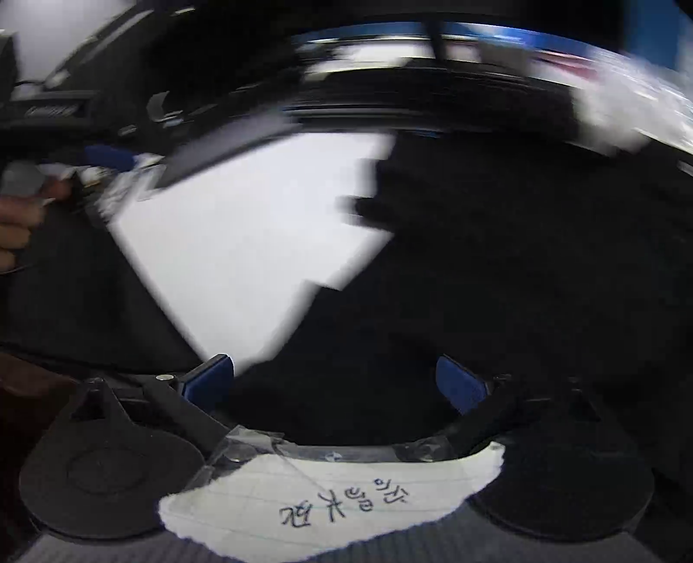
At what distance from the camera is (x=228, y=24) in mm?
421

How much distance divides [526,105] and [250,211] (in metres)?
0.38

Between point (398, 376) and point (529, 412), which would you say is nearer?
point (529, 412)

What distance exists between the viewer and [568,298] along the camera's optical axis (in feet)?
0.63

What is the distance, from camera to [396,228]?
28.6 centimetres

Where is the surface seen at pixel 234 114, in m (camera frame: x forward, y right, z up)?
(0.550, -0.202, 0.335)

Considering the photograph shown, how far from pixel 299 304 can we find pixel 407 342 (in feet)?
0.39

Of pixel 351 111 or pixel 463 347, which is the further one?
pixel 351 111

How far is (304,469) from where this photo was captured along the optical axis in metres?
0.05

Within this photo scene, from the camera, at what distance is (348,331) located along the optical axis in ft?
0.85

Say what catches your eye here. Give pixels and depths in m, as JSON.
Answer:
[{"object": "torn paper label", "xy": [328, 497], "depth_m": 0.044}, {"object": "black shirt", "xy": [499, 280], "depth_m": 0.223}, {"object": "bench", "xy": [242, 243], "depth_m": 0.385}]

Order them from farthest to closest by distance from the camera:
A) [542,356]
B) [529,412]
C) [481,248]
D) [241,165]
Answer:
[241,165]
[481,248]
[542,356]
[529,412]

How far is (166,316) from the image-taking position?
379mm

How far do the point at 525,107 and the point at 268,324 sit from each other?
379 millimetres

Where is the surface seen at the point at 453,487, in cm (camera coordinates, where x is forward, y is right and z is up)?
(4.5, 2.0, -3.4)

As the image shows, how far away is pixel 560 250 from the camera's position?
0.20m

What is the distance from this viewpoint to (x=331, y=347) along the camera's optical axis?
0.859 ft

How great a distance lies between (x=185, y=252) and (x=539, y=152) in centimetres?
45.8
